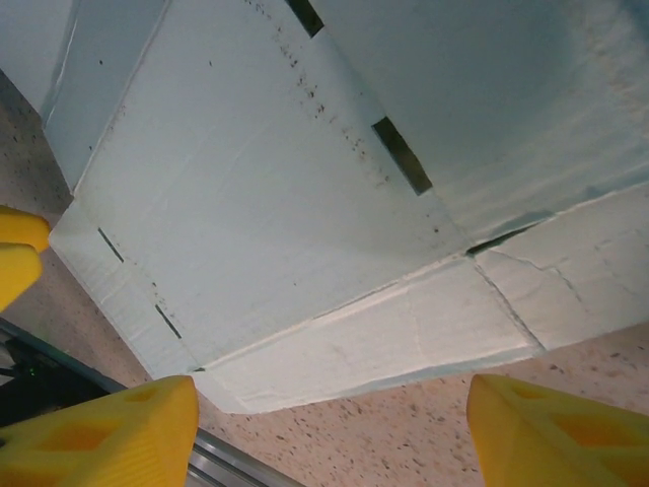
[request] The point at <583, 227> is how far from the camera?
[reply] 8.7 centimeters
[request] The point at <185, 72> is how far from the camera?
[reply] 11.9 centimeters
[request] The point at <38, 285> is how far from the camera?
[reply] 33.5 centimeters
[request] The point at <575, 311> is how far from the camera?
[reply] 10.2 centimeters
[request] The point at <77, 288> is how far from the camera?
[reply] 28.8 centimeters
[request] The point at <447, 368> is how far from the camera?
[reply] 12.7 centimeters
